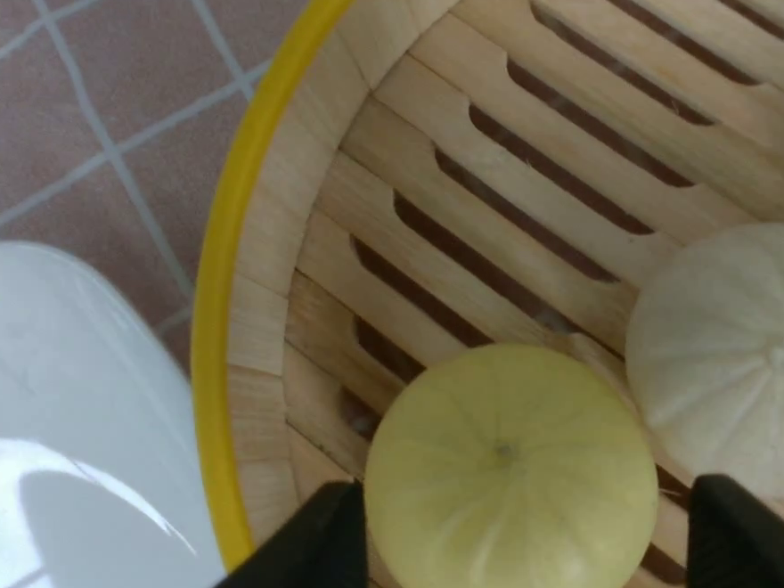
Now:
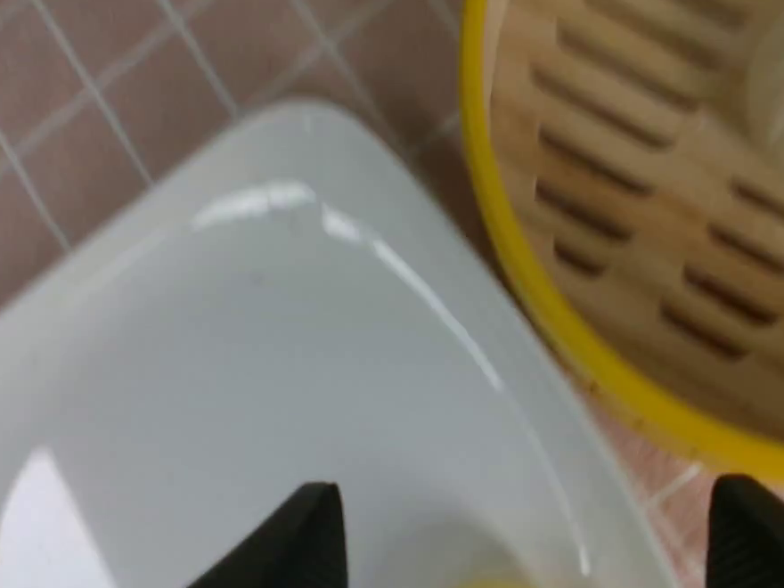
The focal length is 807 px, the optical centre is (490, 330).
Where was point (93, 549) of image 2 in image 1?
out of view
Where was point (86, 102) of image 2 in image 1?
out of view
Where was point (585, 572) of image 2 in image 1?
out of view
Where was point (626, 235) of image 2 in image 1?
hidden
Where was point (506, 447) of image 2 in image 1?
out of view
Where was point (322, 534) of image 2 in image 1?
on the gripper
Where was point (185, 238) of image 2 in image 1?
out of view
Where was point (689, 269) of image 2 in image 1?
hidden
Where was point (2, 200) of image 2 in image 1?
out of view
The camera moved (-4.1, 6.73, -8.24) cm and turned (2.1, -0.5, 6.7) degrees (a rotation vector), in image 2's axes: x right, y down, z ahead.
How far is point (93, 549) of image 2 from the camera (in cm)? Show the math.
Same point in image 1: out of view, so can't triangulate
Depth ≈ 28.8 cm
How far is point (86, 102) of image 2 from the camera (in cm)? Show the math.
Same point in image 1: out of view, so can't triangulate
Depth ≈ 31.4 cm
